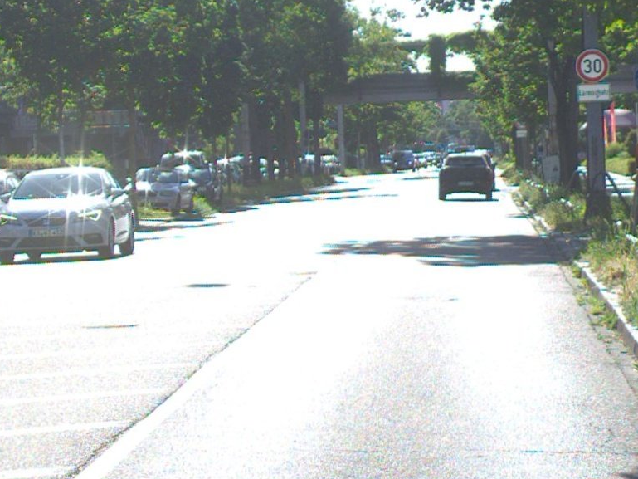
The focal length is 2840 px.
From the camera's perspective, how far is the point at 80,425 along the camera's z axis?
52.2 feet

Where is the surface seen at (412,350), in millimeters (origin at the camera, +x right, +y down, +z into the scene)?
(703, 827, 21298)

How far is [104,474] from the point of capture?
44.8 feet

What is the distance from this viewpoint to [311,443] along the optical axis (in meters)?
15.1

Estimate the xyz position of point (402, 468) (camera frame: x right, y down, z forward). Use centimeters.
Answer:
(41, 112, 1406)

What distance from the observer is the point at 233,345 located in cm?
2225

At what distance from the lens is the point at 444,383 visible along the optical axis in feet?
60.9

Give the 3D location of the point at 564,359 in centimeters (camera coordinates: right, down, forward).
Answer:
(177, 86, 2046)

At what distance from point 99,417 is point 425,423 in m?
1.94

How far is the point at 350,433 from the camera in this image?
15.5 meters

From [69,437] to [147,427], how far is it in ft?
1.92

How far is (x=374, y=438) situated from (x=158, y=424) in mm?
1376

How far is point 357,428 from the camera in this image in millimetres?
15809

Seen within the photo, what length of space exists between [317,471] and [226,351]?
307 inches

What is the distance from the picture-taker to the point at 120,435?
15.5 meters

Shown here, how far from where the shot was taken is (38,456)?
47.5 ft
